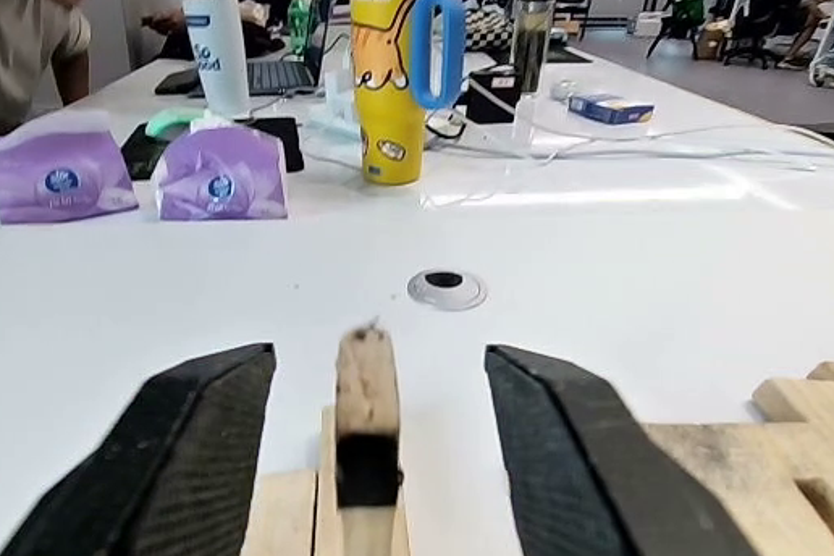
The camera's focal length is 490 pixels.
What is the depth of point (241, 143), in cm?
45.7
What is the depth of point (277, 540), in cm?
18.6
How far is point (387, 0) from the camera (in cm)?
45.8
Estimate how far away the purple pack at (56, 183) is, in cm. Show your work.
Physical size ~ 9.8 cm
Edge pixels: (39, 120), (66, 220)
Apparent size = sqrt((66 - 39)**2 + (220 - 120)**2) = 104 px
Depth = focal length * physical size / apparent size = 490 * 9.8 / 104 = 46.2 cm
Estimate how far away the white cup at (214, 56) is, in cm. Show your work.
Physical size ~ 8.0 cm
Edge pixels: (196, 59), (244, 53)
Apparent size = sqrt((244 - 196)**2 + (59 - 53)**2) = 48 px
Depth = focal length * physical size / apparent size = 490 * 8.0 / 48 = 81.7 cm
